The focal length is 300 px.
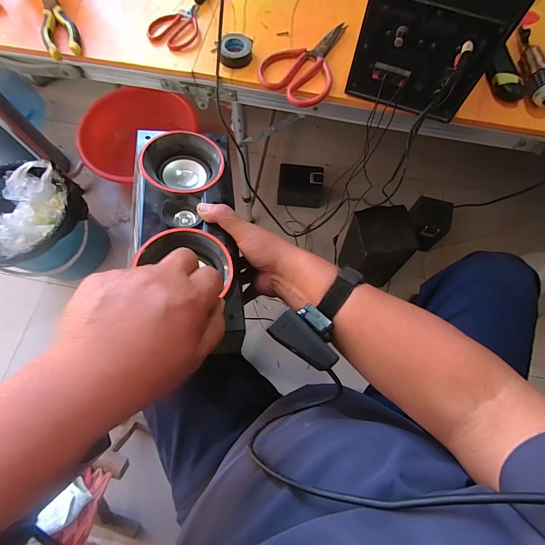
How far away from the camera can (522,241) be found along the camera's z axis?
1061mm

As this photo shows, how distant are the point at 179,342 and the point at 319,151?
43.00 inches

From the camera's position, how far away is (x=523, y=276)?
413mm

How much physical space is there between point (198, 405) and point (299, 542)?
0.241 meters

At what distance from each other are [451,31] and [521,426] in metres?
0.414

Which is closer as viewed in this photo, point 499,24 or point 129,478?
point 499,24

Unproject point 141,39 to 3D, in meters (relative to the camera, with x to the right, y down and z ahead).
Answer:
(-0.213, -0.379, 0.501)

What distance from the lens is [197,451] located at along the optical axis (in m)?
0.379

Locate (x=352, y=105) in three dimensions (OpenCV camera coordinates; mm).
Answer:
(128, -264, 476)

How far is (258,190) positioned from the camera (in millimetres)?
997

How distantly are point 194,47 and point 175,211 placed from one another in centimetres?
32.3

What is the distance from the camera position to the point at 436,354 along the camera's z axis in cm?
23.1

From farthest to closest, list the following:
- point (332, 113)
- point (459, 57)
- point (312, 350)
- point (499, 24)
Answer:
point (332, 113) > point (459, 57) > point (499, 24) > point (312, 350)

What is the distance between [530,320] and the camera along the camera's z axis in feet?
1.319

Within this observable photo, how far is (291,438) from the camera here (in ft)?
0.905

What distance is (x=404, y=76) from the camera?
403 millimetres

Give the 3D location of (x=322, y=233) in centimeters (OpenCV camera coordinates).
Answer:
(16.7, -12.5, 97.9)

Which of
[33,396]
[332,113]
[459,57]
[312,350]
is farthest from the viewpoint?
[332,113]

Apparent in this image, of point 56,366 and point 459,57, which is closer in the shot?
point 56,366

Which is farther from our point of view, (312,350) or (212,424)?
(212,424)

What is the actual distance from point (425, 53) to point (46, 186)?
0.867 meters

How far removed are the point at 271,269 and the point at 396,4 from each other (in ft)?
1.109

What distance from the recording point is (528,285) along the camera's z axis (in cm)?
41.0
